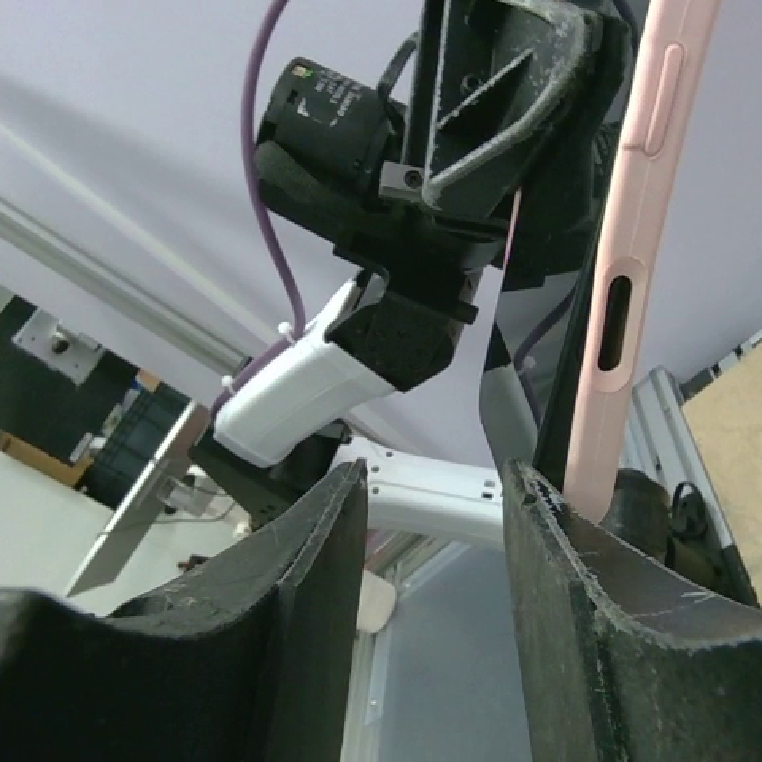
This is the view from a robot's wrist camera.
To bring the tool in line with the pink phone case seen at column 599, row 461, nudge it right.
